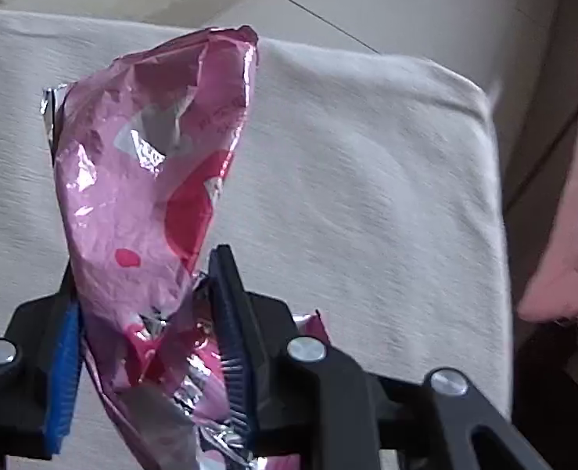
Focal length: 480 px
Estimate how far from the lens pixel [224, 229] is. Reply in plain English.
It's 27.5 centimetres away.
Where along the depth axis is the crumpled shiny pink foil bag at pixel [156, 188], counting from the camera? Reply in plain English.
About 10.6 centimetres from the camera.
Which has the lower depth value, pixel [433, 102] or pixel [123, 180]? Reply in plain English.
Looks like pixel [123, 180].
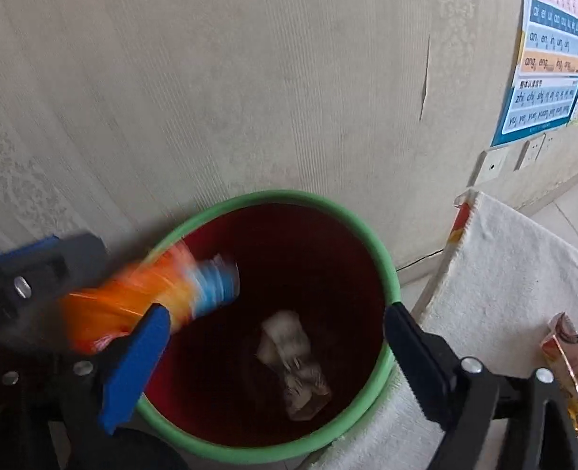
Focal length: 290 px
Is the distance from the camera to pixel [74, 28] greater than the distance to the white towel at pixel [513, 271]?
no
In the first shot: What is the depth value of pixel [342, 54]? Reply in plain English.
35.0 centimetres or so.
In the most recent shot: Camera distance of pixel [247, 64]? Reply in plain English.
About 22.0 centimetres.
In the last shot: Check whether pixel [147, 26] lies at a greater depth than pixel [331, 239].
no
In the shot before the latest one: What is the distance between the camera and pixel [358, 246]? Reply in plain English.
28.8 centimetres or so.
